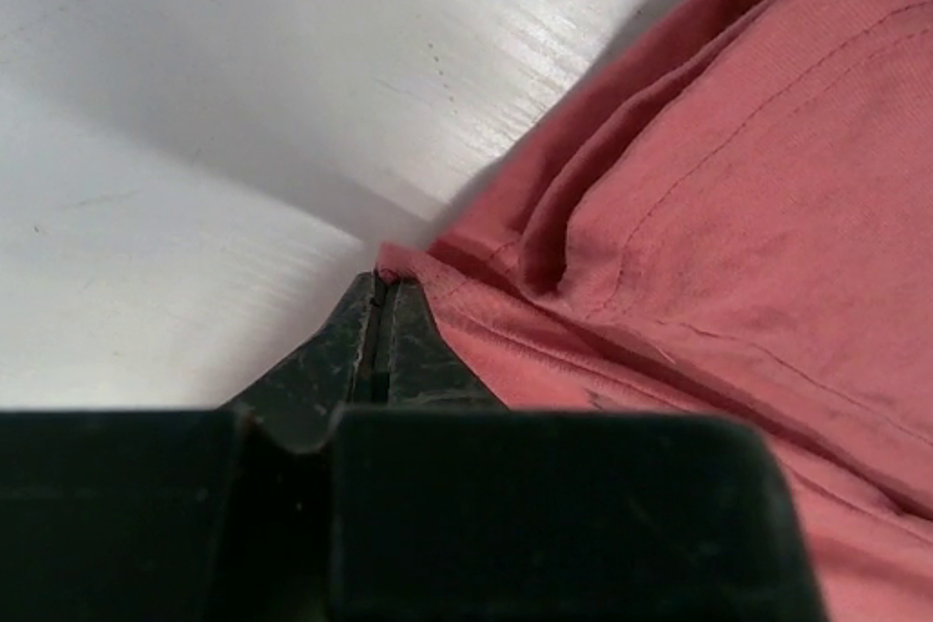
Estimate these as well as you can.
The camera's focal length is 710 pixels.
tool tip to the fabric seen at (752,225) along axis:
1 cm
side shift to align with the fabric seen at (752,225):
Right by 7 cm
